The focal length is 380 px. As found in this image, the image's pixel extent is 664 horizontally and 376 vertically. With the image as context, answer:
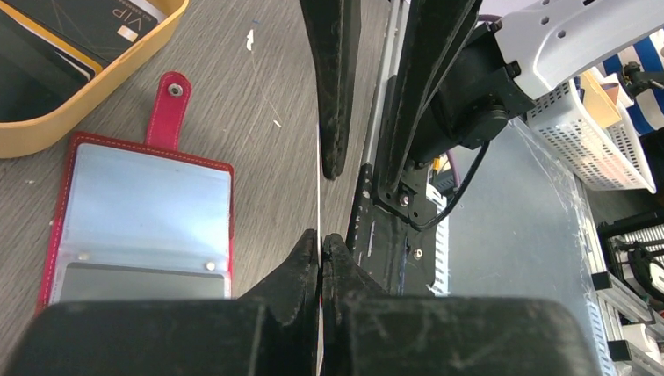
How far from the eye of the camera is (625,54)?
1.083 m

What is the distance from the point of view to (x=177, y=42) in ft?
0.996

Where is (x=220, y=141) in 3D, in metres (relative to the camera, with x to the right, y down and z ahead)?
(-0.086, -0.035, 0.292)

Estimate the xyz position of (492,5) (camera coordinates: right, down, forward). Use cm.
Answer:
(24.9, -28.3, 59.4)

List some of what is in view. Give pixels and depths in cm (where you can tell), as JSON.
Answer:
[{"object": "thin card", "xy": [319, 191]}, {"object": "tan tray", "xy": [59, 119], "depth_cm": 19.0}]

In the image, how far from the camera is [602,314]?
617mm

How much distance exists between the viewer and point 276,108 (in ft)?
1.128

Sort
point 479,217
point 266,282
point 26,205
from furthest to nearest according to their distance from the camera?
point 479,217
point 26,205
point 266,282

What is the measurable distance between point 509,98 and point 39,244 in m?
0.349

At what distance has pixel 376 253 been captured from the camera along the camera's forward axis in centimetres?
35.0

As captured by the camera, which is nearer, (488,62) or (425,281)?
(488,62)

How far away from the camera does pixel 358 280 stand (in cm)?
9.2

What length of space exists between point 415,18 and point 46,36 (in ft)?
0.730

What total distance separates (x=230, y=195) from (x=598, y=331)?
2.013 ft

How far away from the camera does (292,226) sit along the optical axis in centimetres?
30.4

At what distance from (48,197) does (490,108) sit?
32.8cm

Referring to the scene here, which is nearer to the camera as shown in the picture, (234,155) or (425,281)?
(234,155)

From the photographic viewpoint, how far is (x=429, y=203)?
1.388 feet
